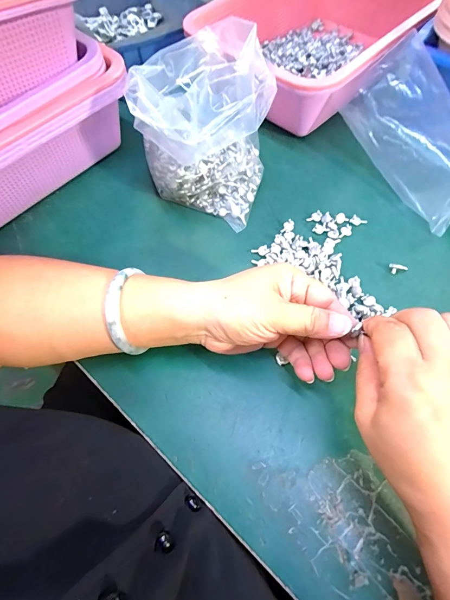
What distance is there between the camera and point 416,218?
351 millimetres

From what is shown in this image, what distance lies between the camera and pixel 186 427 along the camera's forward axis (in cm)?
26.0

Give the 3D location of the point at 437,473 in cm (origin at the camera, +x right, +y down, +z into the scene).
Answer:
(10.4, 8.5, 16.0)

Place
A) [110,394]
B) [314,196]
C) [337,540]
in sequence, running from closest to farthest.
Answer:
1. [337,540]
2. [110,394]
3. [314,196]

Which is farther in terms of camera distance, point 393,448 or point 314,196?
point 314,196

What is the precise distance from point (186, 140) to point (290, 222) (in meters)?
0.134

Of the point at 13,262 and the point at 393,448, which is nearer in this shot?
the point at 393,448

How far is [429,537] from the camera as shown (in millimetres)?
165

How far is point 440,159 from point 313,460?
0.999 ft

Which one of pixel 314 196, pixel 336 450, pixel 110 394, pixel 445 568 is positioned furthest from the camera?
pixel 314 196

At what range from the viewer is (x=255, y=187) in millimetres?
365

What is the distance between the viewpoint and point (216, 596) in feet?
0.576

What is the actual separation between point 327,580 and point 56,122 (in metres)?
0.428

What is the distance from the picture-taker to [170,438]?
0.256 meters

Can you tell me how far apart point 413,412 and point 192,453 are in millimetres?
160

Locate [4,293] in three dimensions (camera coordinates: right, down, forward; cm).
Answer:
(-16.3, -0.5, 24.2)

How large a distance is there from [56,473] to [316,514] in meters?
0.172

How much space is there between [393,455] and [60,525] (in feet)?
0.564

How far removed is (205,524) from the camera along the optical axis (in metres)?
0.215

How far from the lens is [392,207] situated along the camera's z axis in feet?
1.178

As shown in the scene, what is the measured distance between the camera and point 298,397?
0.872 ft

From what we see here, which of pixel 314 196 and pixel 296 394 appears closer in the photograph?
pixel 296 394

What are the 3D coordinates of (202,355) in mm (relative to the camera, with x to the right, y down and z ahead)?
(-20, 48, 285)
